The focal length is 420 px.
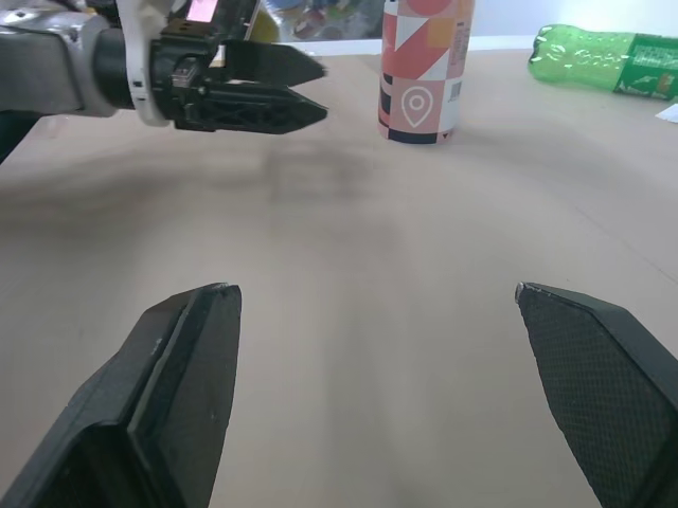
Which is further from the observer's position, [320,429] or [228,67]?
[228,67]

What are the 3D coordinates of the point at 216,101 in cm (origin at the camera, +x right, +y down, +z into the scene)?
(-6.9, -8.7, 23.4)

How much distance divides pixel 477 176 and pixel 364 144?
95 millimetres

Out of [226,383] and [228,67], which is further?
[228,67]

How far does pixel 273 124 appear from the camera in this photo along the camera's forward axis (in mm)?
245

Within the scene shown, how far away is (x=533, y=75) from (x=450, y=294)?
16.95 inches

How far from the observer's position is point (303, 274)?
0.703ft

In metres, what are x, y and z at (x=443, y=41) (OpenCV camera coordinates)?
(0.075, -0.153, 0.296)

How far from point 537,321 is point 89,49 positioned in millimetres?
266

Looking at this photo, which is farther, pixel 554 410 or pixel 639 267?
pixel 639 267

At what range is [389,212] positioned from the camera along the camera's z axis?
261 mm

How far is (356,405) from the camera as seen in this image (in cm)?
15.4

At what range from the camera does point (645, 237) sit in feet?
0.799

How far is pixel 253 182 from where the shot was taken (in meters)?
0.290

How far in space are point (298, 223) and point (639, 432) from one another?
0.207 m

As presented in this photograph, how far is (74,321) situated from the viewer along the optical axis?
0.617ft

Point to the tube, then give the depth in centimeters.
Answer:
[424,69], 30.7 centimeters

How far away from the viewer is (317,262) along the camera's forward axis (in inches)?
8.72
